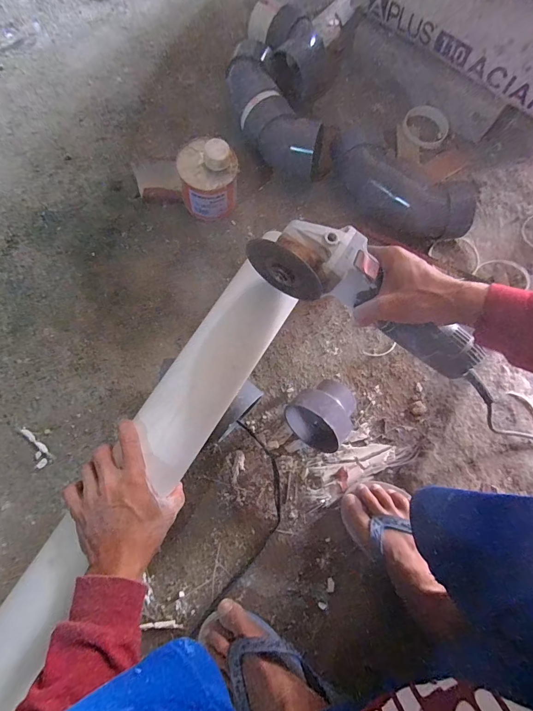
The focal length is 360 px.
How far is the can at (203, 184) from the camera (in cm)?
62.9
